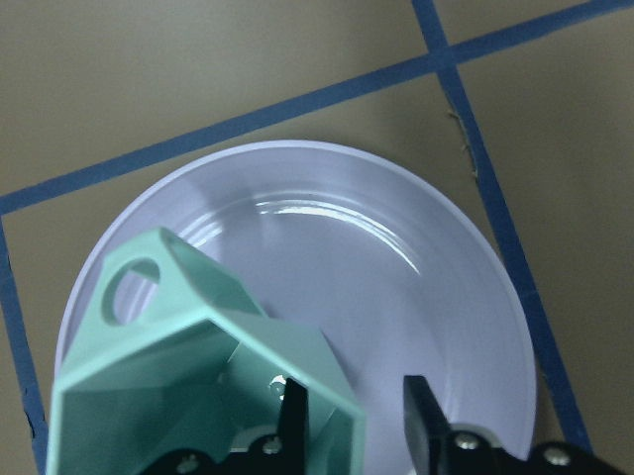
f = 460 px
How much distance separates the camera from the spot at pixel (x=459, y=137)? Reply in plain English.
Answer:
From the viewpoint of this photo, the spot at pixel (x=459, y=137) is 0.216 meters away.
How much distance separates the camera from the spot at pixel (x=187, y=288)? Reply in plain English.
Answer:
From the viewpoint of this photo, the spot at pixel (x=187, y=288) is 0.117 meters away.
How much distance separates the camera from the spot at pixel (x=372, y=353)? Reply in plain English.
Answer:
From the viewpoint of this photo, the spot at pixel (x=372, y=353) is 0.205 meters away.
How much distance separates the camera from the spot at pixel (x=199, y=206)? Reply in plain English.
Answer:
From the viewpoint of this photo, the spot at pixel (x=199, y=206) is 0.208 meters away.
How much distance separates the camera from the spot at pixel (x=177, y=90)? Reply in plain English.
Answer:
From the viewpoint of this photo, the spot at pixel (x=177, y=90) is 0.231 meters away.
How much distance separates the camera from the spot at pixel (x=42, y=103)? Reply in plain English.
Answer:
From the viewpoint of this photo, the spot at pixel (x=42, y=103) is 0.238 meters away.
